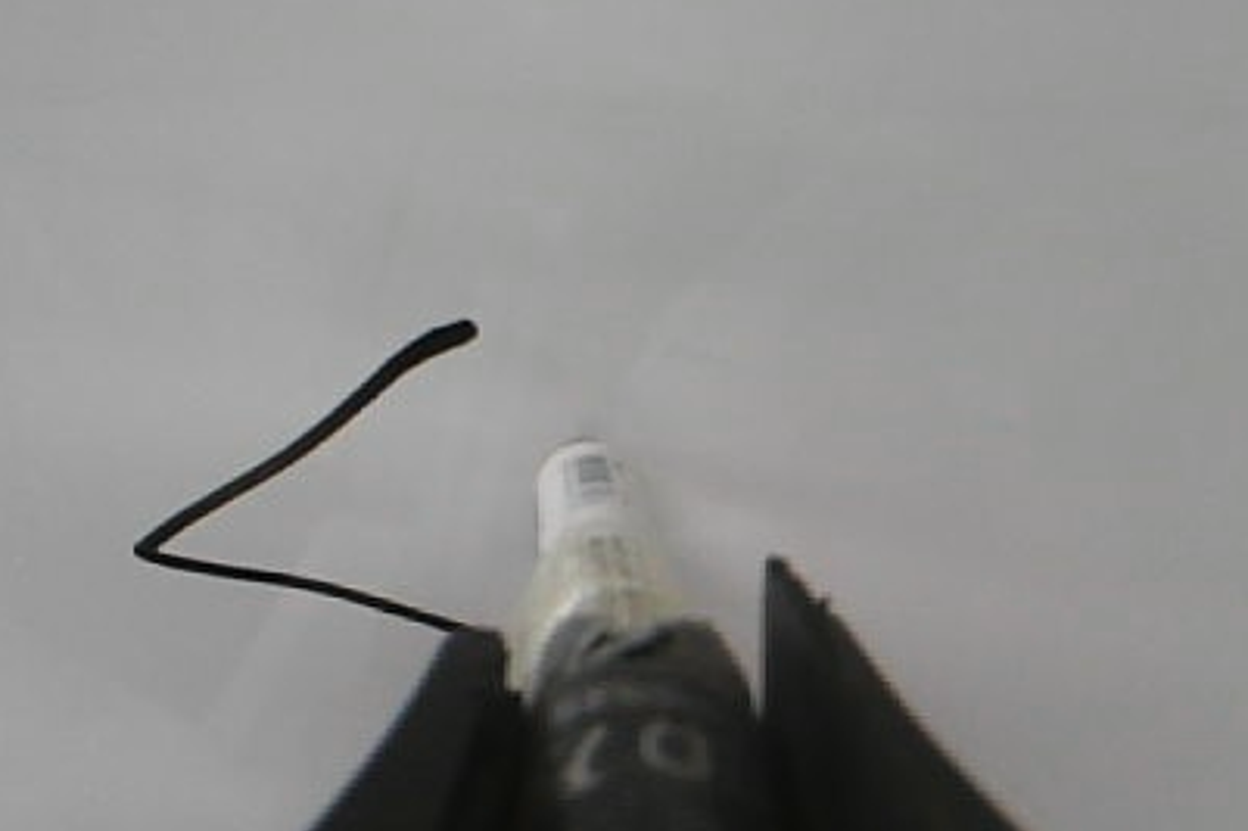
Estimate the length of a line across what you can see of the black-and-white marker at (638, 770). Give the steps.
Physical span ≈ 1.6 cm
Edge pixels: (527, 770), (767, 770)
Span in pixels = 767 − 527 = 240 px
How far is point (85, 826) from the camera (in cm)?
29.5
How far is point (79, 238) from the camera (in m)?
0.246
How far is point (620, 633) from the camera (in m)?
0.115
